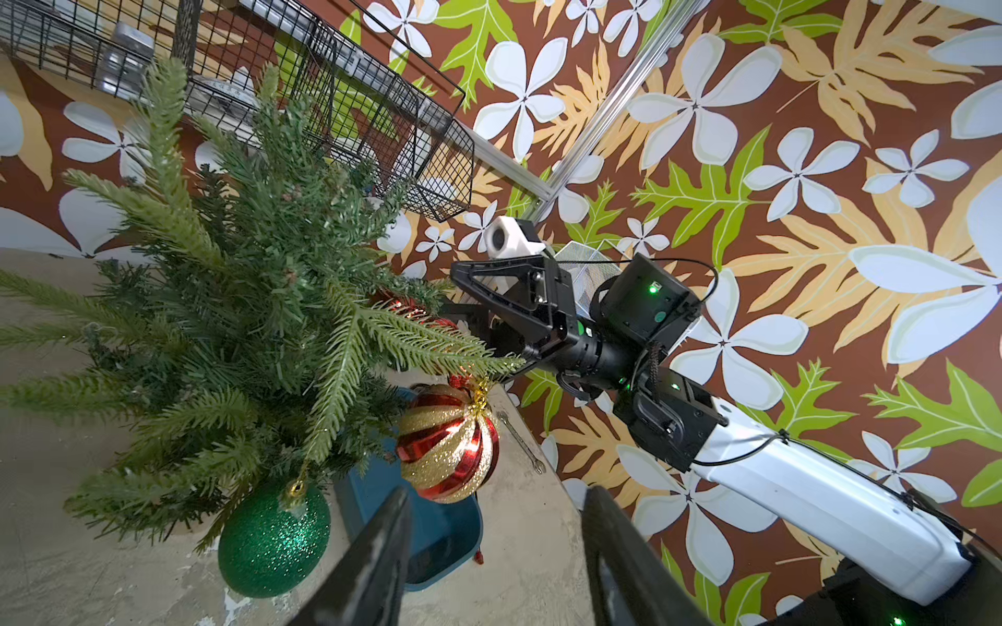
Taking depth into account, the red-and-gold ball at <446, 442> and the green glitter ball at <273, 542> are 10.3 centimetres apart.
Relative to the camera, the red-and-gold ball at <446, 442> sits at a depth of 21.7 centimetres.
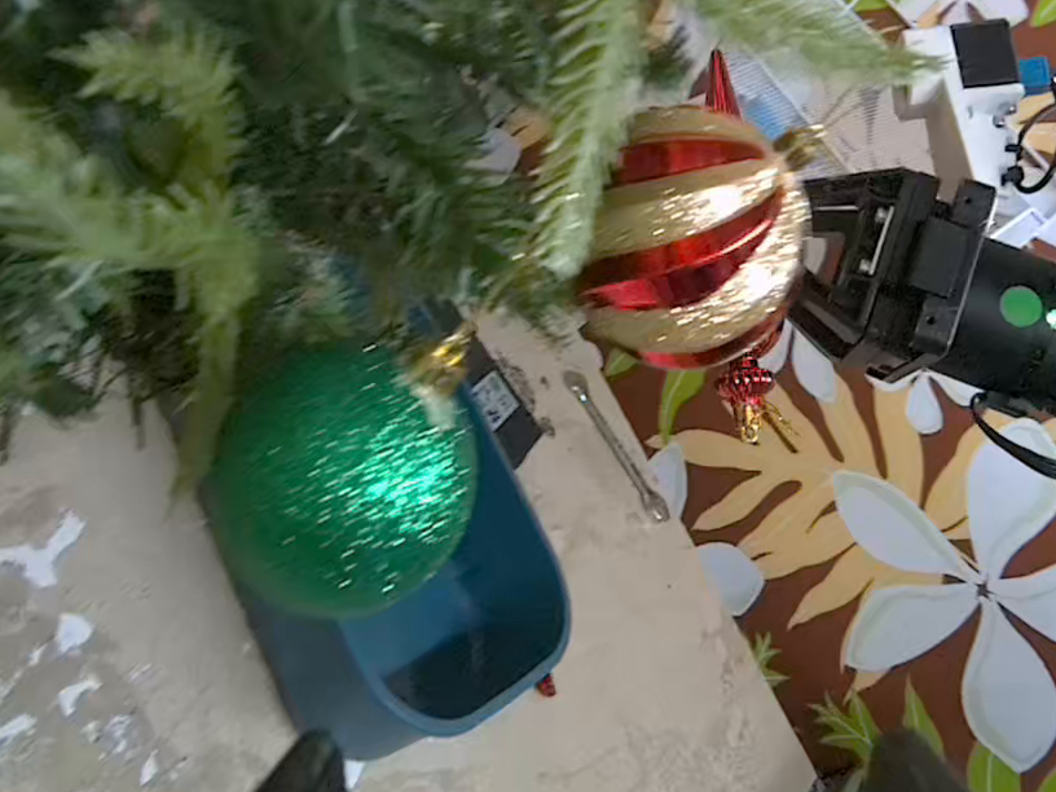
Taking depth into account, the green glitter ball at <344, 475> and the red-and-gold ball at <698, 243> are 11.0 centimetres apart.
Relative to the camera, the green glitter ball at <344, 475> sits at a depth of 17.5 centimetres.
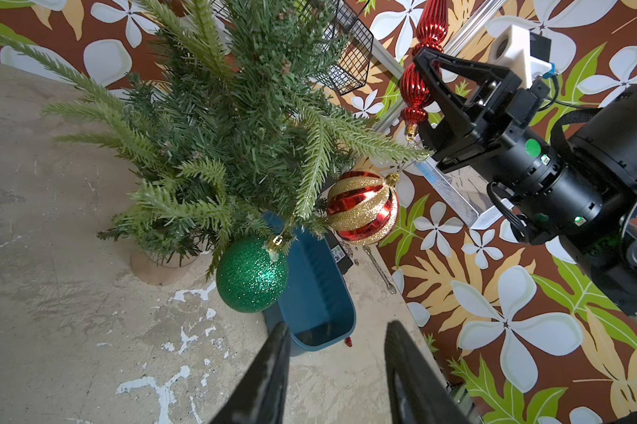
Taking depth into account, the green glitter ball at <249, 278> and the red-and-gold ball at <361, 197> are 11.5 centimetres apart.
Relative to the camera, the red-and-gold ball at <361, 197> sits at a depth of 24.1 centimetres.
